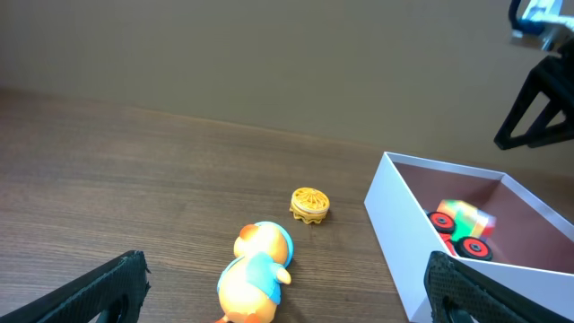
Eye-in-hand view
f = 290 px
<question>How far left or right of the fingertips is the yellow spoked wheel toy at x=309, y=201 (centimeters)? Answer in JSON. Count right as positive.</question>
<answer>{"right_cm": 3.0}</answer>
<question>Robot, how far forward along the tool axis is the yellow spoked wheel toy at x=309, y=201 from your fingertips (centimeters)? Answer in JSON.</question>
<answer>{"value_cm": 25.2}</answer>
